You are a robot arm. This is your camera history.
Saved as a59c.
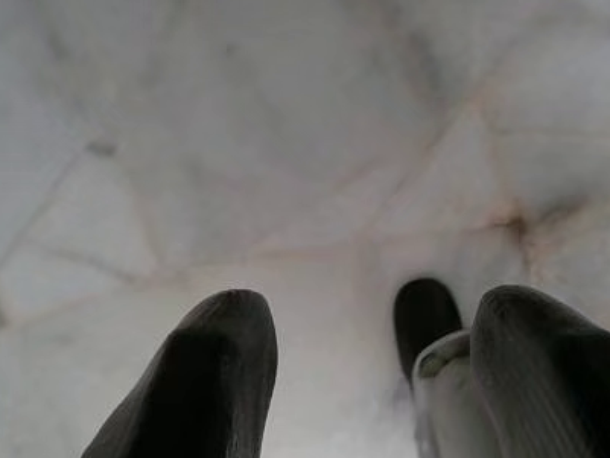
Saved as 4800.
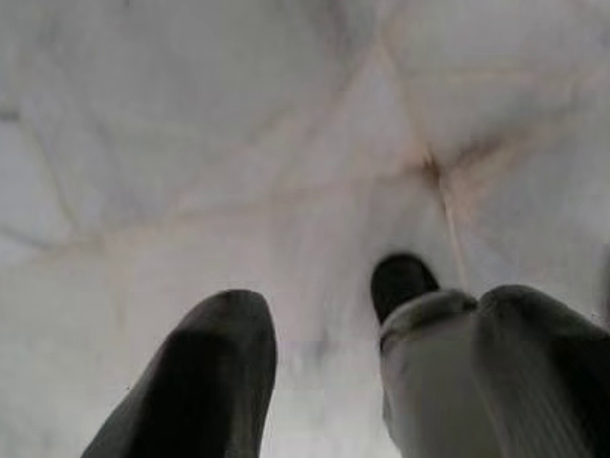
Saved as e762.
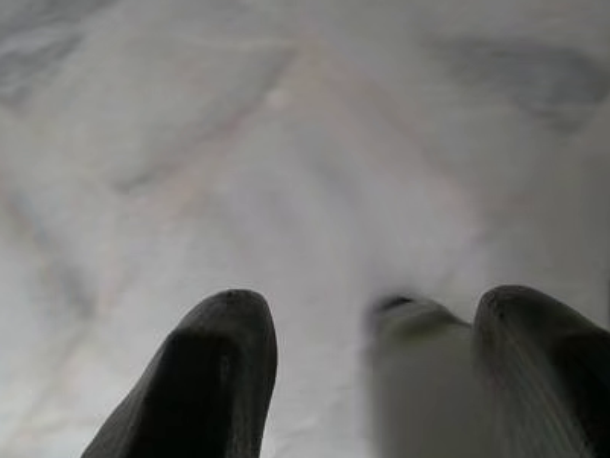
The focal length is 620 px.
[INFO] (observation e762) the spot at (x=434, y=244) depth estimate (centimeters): 64.3
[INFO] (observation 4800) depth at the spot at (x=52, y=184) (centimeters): 68.9
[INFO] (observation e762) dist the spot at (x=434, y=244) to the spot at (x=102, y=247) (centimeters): 35.6
